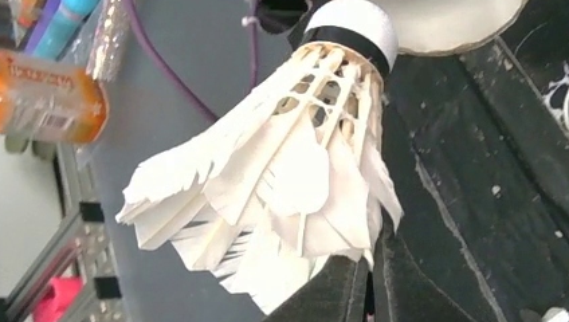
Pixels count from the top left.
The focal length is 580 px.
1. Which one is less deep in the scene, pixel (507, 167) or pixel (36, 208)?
Pixel (507, 167).
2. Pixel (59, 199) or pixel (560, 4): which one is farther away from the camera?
Pixel (59, 199).
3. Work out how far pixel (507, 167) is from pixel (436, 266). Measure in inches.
3.4 inches.
